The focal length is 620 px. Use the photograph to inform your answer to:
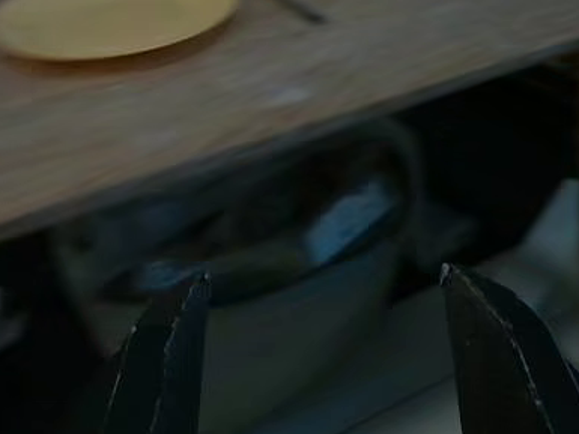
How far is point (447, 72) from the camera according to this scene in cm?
43.3

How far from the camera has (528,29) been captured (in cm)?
48.5

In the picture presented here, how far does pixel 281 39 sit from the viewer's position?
477 mm

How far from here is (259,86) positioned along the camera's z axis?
0.42 m

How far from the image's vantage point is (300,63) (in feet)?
1.46

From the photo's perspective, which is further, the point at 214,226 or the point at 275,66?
the point at 214,226

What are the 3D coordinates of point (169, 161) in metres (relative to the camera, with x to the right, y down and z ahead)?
(-0.070, -0.033, 0.357)

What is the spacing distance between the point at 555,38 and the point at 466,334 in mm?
443

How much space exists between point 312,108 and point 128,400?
1.112ft

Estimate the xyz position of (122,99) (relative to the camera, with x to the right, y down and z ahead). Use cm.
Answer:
(-11.3, -7.9, 41.1)

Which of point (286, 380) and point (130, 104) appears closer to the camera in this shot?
point (130, 104)

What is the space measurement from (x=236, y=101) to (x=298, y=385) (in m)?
0.51

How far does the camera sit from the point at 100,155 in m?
0.36

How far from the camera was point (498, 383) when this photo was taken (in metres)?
0.09

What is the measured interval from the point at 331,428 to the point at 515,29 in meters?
0.64

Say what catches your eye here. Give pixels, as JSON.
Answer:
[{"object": "plate", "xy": [110, 8]}]

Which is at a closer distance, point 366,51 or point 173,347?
point 173,347

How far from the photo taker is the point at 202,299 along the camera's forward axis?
103 mm
